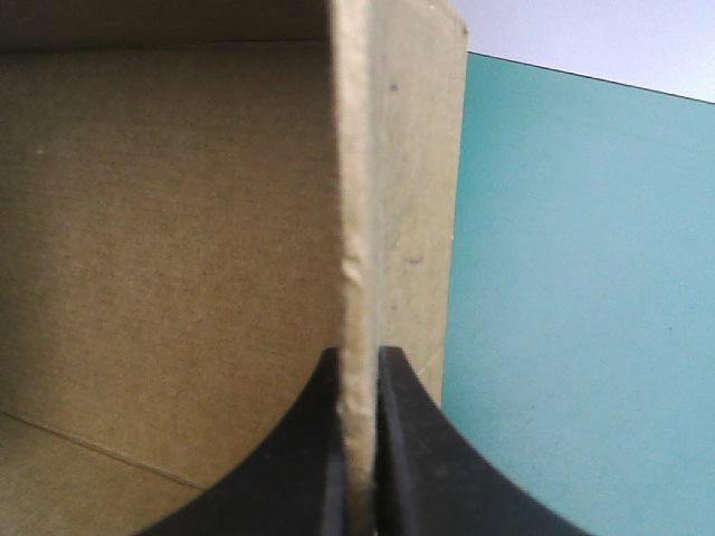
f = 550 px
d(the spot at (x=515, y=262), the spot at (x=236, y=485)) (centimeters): 41.5
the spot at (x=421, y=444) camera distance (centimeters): 8.1
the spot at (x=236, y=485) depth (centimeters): 7.0
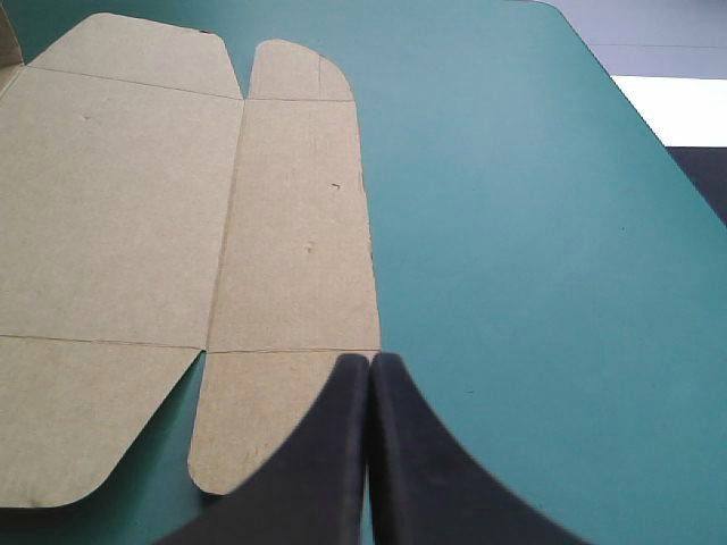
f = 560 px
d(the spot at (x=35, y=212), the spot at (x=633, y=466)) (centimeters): 34.3
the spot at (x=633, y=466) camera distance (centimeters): 28.0
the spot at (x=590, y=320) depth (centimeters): 34.4
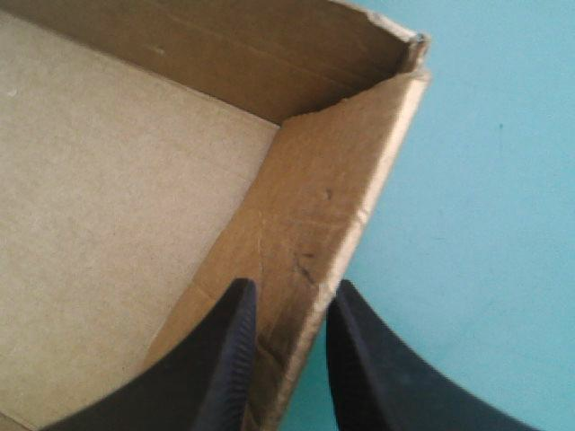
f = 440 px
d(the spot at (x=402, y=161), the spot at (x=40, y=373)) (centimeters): 19.2
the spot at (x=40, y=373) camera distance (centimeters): 19.7
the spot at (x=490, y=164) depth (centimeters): 21.6
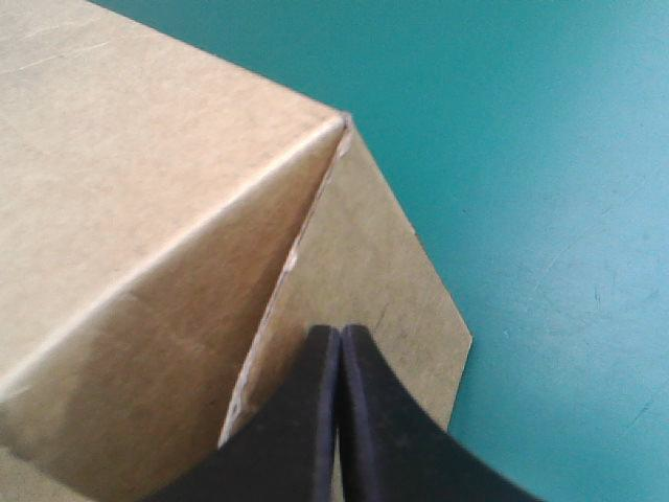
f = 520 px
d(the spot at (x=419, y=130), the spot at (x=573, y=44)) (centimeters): 10.0
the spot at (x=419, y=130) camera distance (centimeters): 33.4
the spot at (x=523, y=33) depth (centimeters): 32.3
